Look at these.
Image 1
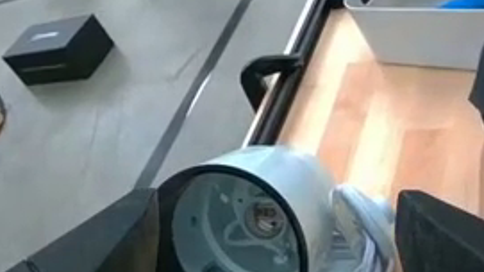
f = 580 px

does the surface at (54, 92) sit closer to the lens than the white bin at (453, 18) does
No

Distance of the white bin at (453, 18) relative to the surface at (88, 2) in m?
3.27

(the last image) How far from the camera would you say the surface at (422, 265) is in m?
0.10

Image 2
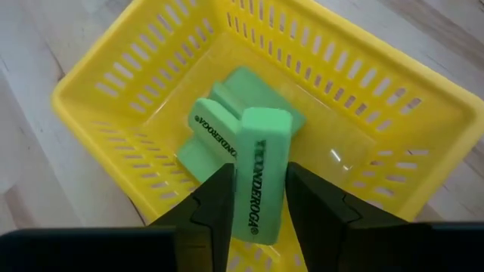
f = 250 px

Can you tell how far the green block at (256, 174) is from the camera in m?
0.10

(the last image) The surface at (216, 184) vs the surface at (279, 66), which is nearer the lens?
surface at (216, 184)

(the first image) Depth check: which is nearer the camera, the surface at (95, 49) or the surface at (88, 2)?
surface at (95, 49)

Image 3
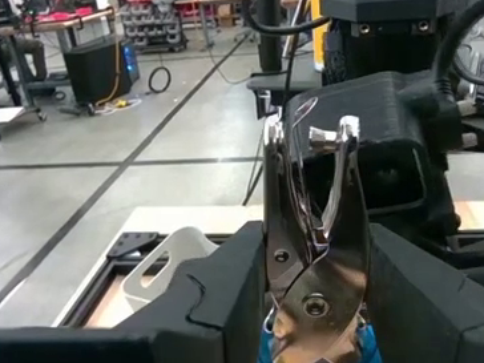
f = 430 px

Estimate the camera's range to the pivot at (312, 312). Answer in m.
0.10

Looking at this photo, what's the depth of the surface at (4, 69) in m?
3.80

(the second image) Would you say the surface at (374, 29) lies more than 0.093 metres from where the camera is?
Yes

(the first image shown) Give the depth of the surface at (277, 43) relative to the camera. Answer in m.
2.34

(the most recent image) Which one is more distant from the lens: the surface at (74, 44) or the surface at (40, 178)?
surface at (74, 44)

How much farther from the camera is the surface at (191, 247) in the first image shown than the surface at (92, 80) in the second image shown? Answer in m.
0.26

